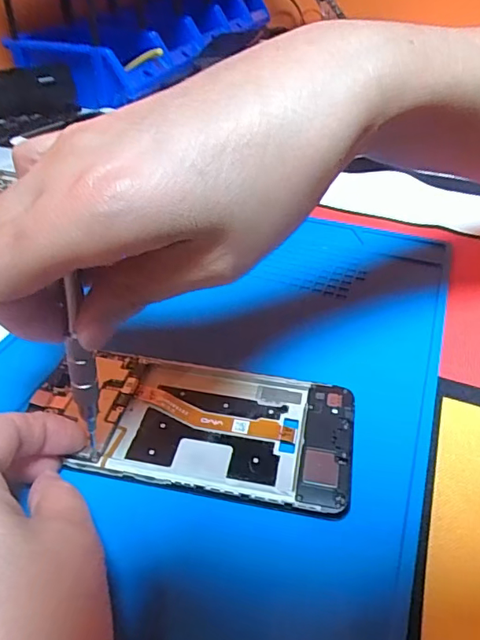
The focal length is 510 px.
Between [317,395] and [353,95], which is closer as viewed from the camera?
[353,95]

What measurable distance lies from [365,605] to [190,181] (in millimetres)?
155

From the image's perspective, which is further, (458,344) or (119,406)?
(458,344)

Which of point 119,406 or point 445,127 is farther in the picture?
point 119,406

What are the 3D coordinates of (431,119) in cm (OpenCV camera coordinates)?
(7.0, -7.3, 18.7)

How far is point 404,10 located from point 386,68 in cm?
118.5

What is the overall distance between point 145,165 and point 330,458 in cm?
14.5

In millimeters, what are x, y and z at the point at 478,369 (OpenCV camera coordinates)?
(129, 27, 278)

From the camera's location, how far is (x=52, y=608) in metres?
0.132

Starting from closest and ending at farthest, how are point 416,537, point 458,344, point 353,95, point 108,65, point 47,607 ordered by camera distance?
point 47,607
point 353,95
point 416,537
point 458,344
point 108,65

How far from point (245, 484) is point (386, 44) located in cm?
17.0

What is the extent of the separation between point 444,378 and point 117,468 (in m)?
0.172

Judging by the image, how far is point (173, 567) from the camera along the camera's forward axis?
0.189 m

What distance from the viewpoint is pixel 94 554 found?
0.503 feet

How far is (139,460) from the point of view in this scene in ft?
0.733

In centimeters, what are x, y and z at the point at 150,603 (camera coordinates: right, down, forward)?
(-3.1, 9.9, 17.8)

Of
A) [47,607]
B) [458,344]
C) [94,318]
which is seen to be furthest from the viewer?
[458,344]

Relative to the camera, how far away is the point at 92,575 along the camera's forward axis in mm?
146

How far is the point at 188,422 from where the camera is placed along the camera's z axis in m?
0.242

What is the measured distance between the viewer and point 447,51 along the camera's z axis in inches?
7.09

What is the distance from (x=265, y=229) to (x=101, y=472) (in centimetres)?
13.0

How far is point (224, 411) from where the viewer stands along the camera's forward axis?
247mm

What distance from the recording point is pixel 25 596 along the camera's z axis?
13.0cm
